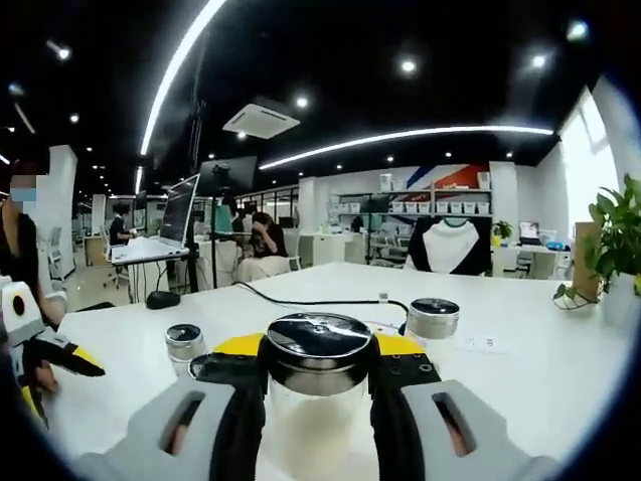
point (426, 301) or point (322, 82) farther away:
point (322, 82)
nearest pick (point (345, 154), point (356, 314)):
point (356, 314)
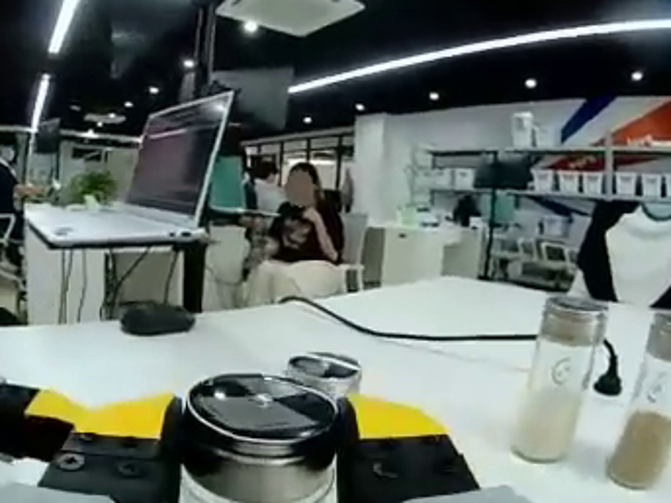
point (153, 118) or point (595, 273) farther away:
point (595, 273)
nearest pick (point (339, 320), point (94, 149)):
point (339, 320)
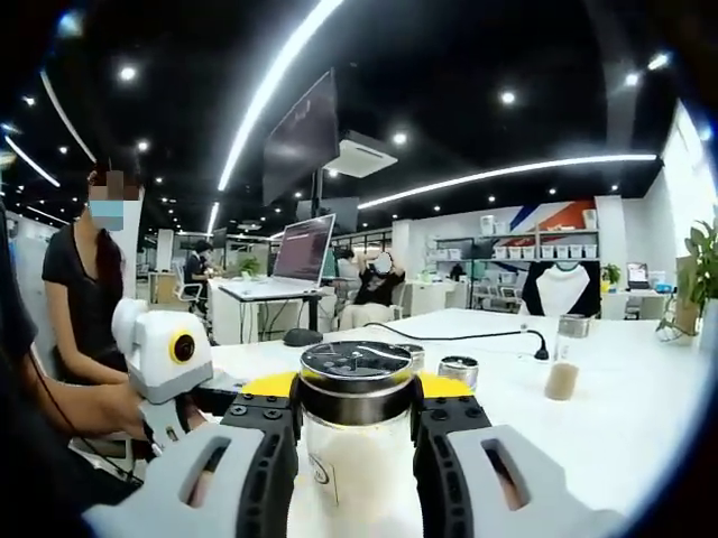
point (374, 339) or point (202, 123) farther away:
point (202, 123)
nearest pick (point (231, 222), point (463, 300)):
point (463, 300)
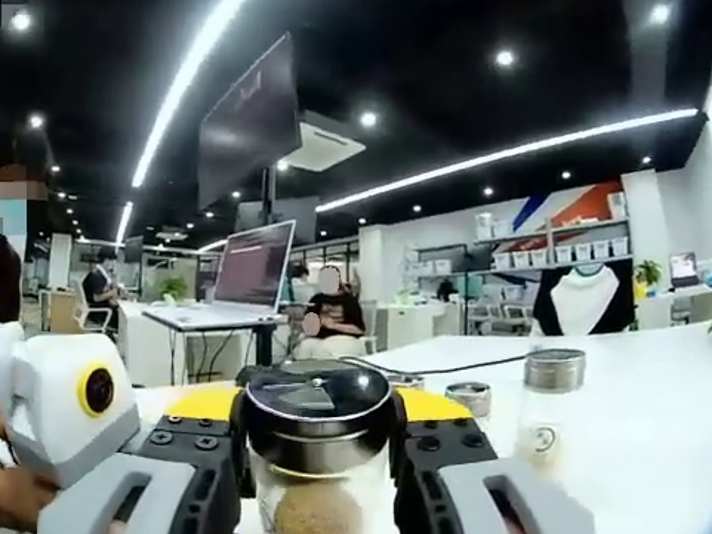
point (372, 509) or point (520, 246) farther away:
point (520, 246)
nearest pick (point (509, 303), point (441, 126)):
point (441, 126)
